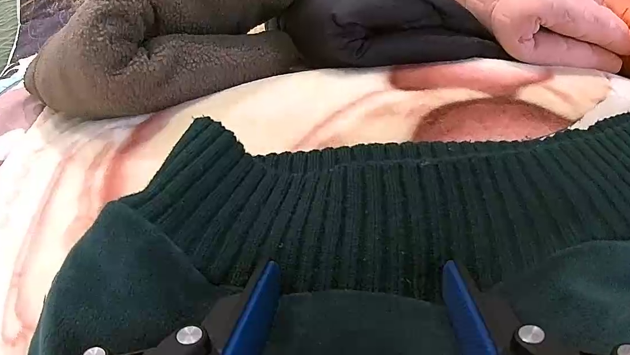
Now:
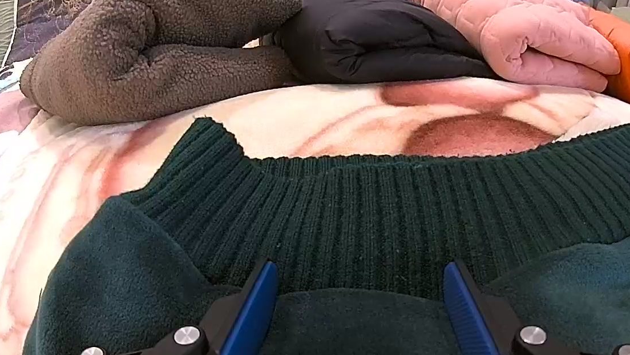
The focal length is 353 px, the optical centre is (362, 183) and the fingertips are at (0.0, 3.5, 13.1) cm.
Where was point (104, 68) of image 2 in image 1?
[102, 63]
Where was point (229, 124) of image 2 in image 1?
[229, 120]
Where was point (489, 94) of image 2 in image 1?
[501, 76]
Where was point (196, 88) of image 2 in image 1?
[199, 77]
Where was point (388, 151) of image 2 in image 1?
[397, 139]
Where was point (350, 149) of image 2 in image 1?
[356, 137]
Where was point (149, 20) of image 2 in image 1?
[147, 11]
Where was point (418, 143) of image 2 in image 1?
[428, 130]
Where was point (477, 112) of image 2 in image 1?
[490, 95]
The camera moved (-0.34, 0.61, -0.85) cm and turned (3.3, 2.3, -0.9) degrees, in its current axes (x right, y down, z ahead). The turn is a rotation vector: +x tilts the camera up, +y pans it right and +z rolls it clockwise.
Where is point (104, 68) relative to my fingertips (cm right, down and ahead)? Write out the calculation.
Match in image 1: (102, 63)
Lens distortion: large, but it has little effect on this depth
Without the rotation = (102, 63) rotated by (-3.3, -2.3, 0.9) degrees = (86, 78)
Disparity in x = 86 - 104 = -18 px
Pixels from centre = 86 - 362 = -276 px
Depth = (focal length · move right - pixels from centre · move ahead) / disparity = (353 · (-0.34) - (-276) · (-0.85)) / (-18) = (-120.02 - 234.6) / (-18) = -354.62 / (-18) = 19.7 cm
Right of the camera ≈ -19.0 cm
Down from the camera ≈ -8.4 cm
From the fingertips = (right, down, depth) - fingertips = (-19.0, -8.4, 19.7) - (0.0, 3.5, 13.1) = (-19.0, -11.9, 6.6) cm
Between the fingers? no
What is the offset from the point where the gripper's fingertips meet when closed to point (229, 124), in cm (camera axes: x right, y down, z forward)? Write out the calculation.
Match in image 1: (229, 120)
Lens distortion: too large to triangulate
Depth ≈ 24.6 cm
Right of the camera ≈ -9.9 cm
Down from the camera ≈ -4.3 cm
From the fingertips = (right, down, depth) - fingertips = (-9.9, -4.3, 24.6) - (0.0, 3.5, 13.1) = (-9.9, -7.8, 11.5) cm
Between the fingers? no
